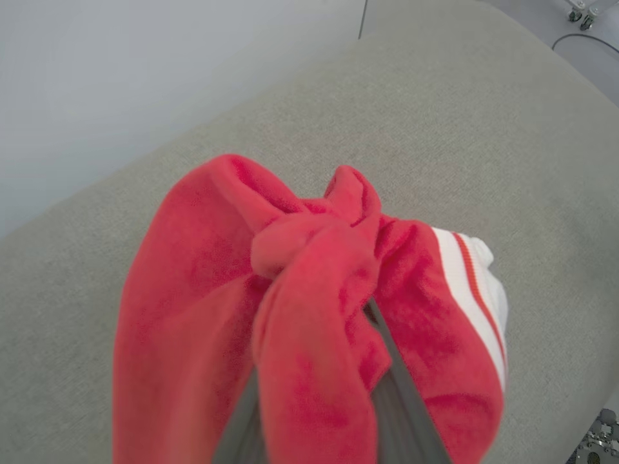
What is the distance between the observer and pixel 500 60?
413mm

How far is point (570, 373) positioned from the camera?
0.950ft

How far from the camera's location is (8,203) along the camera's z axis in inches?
15.84

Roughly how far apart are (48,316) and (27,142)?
21.8cm

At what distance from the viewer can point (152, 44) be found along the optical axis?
37.2cm

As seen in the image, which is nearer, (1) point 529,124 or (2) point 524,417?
(2) point 524,417

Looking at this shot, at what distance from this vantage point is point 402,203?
31.5cm

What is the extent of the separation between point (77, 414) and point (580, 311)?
0.470 m

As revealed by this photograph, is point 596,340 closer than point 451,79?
Yes

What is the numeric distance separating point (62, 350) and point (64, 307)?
3.5 cm

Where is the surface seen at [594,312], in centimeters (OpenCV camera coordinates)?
(30.6, 8.8, 30.9)

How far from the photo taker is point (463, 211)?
31.9 centimetres

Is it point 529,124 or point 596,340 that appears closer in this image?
point 596,340

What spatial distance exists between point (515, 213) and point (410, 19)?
32.1cm

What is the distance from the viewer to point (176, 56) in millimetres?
404

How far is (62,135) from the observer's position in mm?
386

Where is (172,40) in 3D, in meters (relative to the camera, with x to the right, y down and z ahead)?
(-0.168, -0.234, 0.384)

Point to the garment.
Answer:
(213, 290)
